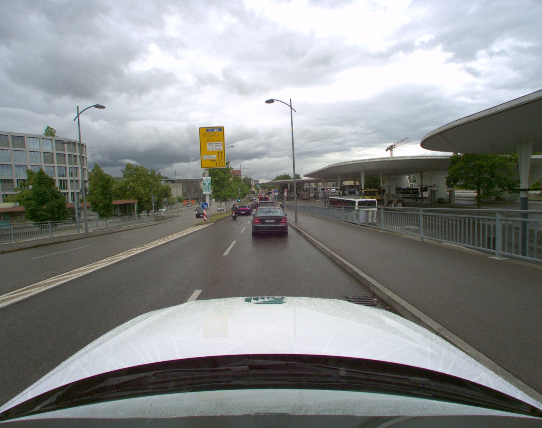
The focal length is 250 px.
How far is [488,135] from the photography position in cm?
1358

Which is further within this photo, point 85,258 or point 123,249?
point 123,249

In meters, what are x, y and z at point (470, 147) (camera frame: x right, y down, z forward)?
(13.23, -4.42, 17.01)

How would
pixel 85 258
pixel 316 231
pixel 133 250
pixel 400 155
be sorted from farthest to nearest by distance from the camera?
pixel 400 155 → pixel 316 231 → pixel 133 250 → pixel 85 258

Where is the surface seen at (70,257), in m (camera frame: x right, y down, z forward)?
(-6.66, 1.43, 8.09)

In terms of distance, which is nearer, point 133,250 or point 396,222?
point 133,250

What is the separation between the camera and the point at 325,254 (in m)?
7.35

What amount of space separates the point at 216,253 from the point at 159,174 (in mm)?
57761

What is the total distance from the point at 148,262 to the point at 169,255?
2.80 ft

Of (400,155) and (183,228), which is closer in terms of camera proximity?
(183,228)

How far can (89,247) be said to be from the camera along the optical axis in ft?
34.2

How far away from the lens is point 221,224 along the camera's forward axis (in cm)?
1885

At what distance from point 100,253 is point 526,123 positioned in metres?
18.3

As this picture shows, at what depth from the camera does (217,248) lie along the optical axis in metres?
8.58

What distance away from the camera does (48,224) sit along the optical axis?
604 inches

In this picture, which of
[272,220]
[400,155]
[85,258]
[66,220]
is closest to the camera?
[85,258]

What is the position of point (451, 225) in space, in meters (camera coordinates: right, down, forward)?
(4.67, 0.29, 6.74)

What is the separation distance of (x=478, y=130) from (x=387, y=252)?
37.0ft

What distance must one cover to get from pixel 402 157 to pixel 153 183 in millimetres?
47733

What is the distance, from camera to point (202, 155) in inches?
878

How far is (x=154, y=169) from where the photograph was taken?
190 feet

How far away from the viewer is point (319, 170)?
4290 centimetres

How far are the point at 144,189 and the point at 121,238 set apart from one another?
4098 cm
